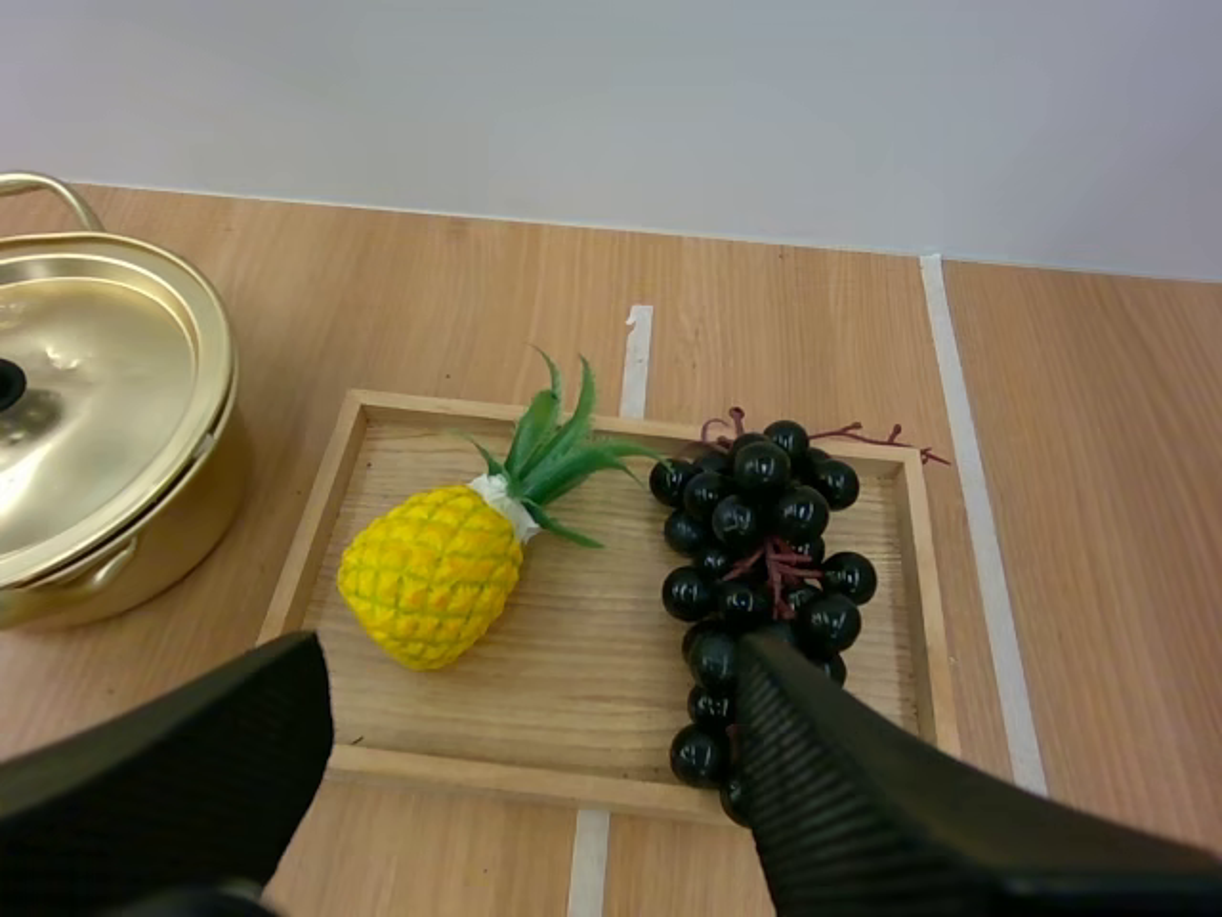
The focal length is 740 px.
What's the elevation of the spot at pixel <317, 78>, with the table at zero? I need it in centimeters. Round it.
8
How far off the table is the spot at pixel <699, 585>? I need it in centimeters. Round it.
4
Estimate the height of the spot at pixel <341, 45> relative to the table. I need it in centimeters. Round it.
10
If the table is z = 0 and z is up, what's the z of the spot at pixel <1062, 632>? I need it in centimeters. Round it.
0
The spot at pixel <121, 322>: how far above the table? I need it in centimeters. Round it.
7
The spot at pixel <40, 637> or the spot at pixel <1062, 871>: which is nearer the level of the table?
spot at pixel <40, 637>
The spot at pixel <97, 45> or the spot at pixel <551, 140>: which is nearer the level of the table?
spot at pixel <551, 140>
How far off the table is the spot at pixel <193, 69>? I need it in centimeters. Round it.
8
